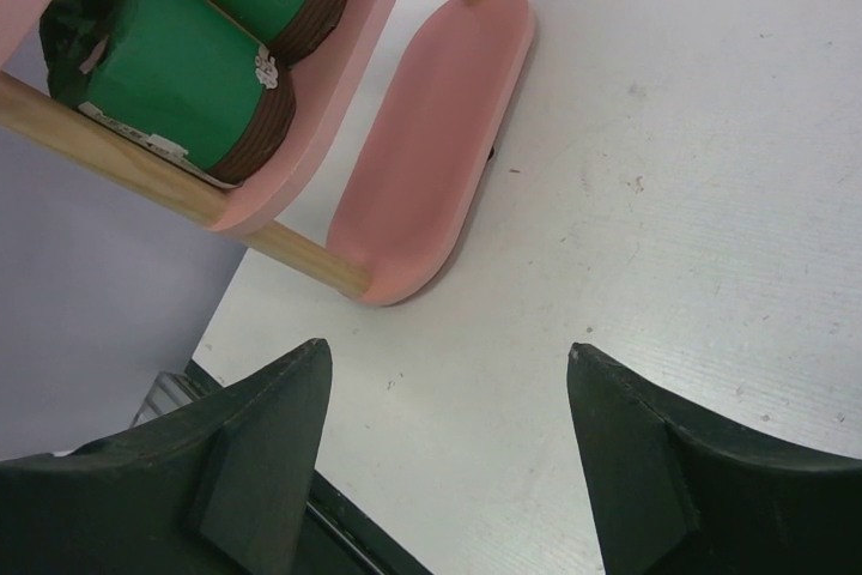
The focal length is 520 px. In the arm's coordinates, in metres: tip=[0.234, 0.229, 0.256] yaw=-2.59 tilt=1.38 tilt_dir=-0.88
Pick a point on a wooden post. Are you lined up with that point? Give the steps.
Wooden post: pixel (12, 104)
Where the gripper would land if lowered straight down: (672, 457)
Error right in the picture ≈ -0.247 m
Error up in the picture ≈ 0.172 m
Picture right, in the arm's axes = (cos(yaw), sin(yaw)) = (cos(-2.59), sin(-2.59)) = (-0.852, -0.524)
Picture up, in the arm's axes = (-sin(yaw), cos(yaw)) = (0.524, -0.852)
Move = error right * picture right + error up * picture up = -0.247 * (-0.852, -0.524) + 0.172 * (0.524, -0.852) = (0.301, -0.017) m
Goal = tip + move = (0.234, 0.229) + (0.301, -0.017) = (0.535, 0.212) m
Length of the move = sqrt(0.301^2 + (-0.017)^2) = 0.301 m
Lined up (within 0.02 m)? 0.301 >= 0.02, so no
